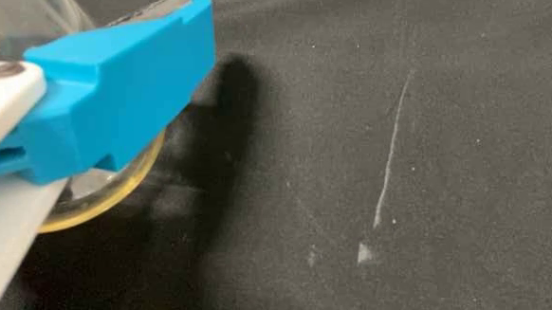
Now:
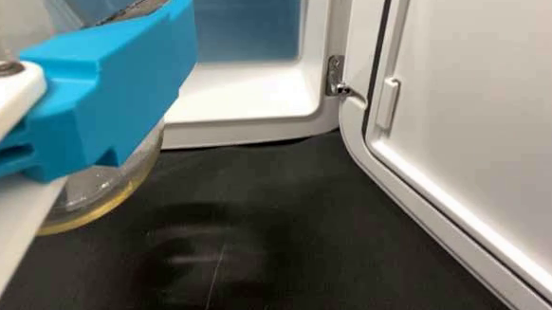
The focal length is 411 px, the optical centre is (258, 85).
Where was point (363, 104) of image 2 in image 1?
out of view
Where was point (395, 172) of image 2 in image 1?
out of view
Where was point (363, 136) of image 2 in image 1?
out of view
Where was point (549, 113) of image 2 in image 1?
out of view
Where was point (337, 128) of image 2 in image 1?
out of view
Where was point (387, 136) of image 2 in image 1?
out of view
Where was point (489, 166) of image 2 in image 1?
out of view
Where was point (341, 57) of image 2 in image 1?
out of view
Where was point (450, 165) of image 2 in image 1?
out of view
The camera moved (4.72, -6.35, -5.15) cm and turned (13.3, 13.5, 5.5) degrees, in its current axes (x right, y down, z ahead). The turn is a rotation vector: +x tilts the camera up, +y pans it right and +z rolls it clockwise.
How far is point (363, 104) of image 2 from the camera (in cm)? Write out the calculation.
Match in image 1: out of view, so can't triangulate
Depth by eye ≈ 27.5 cm
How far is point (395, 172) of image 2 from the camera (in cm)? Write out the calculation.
Match in image 1: out of view, so can't triangulate
Depth by eye ≈ 26.7 cm
